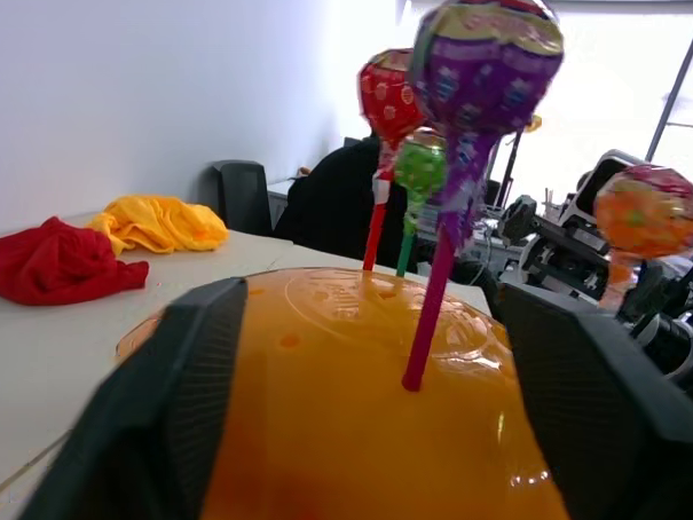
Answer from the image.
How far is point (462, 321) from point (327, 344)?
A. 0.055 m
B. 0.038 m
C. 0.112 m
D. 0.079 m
A. 0.055 m
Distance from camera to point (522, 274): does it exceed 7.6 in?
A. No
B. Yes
B. Yes
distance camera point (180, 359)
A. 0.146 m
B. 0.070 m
B. 0.070 m
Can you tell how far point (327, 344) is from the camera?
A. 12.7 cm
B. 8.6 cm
A. 12.7 cm
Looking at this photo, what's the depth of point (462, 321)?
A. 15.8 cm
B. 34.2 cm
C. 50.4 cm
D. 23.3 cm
A. 15.8 cm
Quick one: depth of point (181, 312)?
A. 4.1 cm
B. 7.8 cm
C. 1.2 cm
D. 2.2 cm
B. 7.8 cm
